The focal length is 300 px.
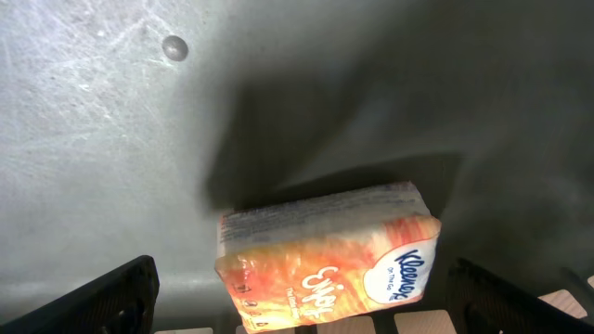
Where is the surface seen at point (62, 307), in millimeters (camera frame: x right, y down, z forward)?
(-51, 31, 65)

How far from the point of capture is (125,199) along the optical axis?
11.1cm

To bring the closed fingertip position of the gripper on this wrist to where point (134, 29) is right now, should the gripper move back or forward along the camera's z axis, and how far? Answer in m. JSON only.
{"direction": "back", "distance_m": 0.017}

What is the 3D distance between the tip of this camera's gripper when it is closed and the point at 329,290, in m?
0.017

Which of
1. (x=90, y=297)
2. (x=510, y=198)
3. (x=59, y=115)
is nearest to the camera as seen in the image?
(x=90, y=297)

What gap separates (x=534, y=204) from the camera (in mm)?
126

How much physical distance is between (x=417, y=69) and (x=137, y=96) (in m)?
0.084

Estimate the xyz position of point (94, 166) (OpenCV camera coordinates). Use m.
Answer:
(-0.070, 0.000, 0.102)

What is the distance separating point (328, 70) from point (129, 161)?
72 millimetres

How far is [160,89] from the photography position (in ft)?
0.289

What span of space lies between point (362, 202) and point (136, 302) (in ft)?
0.254

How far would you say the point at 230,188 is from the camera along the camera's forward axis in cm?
11.0

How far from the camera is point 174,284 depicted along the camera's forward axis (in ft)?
0.444

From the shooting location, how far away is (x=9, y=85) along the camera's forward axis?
0.277 feet

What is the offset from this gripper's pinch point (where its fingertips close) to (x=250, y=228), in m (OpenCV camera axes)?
(-0.016, -0.013, 0.008)

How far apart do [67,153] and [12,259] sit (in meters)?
0.065

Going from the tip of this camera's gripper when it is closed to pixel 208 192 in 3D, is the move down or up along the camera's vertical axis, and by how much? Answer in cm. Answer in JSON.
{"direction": "up", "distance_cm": 2.4}

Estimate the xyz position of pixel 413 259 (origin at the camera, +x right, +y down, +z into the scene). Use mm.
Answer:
(38, 30, 99)

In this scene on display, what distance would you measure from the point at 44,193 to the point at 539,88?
173mm

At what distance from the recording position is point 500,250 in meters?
0.142

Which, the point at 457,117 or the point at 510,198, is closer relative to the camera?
the point at 457,117

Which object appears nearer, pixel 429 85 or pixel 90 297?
pixel 90 297

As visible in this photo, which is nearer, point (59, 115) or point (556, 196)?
point (59, 115)

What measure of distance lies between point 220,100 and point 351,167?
50 mm

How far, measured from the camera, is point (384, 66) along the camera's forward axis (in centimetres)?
8.9

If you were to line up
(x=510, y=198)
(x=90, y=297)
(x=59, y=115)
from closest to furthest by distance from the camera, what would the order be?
1. (x=90, y=297)
2. (x=59, y=115)
3. (x=510, y=198)

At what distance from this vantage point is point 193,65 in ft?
0.278
